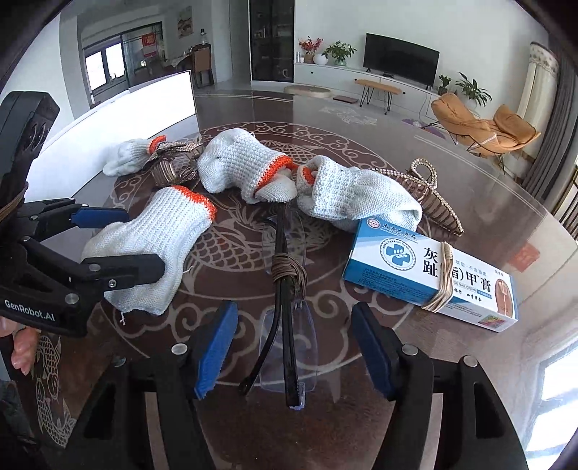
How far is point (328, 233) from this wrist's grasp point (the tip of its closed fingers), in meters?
0.063

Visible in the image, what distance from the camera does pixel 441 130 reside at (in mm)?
1541

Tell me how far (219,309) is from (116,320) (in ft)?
0.294

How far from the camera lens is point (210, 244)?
157 mm

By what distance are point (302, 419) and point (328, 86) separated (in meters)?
3.096

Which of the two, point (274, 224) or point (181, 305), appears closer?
point (181, 305)

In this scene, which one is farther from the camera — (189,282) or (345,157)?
(345,157)

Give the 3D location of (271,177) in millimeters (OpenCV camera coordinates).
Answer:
(-15, -51, 155)

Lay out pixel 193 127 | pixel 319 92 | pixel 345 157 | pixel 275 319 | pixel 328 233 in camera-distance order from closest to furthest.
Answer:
pixel 275 319 → pixel 328 233 → pixel 345 157 → pixel 193 127 → pixel 319 92

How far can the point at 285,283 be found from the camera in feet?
0.369

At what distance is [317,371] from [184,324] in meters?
0.082

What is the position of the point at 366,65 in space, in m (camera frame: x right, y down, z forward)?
(0.914, -2.245, 1.944)

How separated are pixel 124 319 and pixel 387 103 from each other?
9.226 feet

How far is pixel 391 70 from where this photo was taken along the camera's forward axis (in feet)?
5.973

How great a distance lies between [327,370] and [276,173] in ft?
0.438

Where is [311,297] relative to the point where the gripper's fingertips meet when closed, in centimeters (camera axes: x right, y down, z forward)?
(1.0, -0.7, 0.3)

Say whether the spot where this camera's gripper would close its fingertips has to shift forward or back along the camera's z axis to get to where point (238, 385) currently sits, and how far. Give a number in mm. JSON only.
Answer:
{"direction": "back", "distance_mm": 31}

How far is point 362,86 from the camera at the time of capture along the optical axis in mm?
2029

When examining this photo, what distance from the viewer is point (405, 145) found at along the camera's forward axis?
0.918 feet

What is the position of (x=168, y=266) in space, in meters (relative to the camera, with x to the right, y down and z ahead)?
(-0.074, 0.011, 0.118)

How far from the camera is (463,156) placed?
0.958 ft

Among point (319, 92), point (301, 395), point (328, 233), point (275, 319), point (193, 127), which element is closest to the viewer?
point (301, 395)

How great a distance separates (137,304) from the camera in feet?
0.339

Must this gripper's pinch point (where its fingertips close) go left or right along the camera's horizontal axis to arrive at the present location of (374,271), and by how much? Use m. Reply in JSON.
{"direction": "right", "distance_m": 0.044}

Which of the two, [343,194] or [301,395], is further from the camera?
[343,194]

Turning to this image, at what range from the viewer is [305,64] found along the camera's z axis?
2208mm

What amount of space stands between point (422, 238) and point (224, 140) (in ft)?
0.563
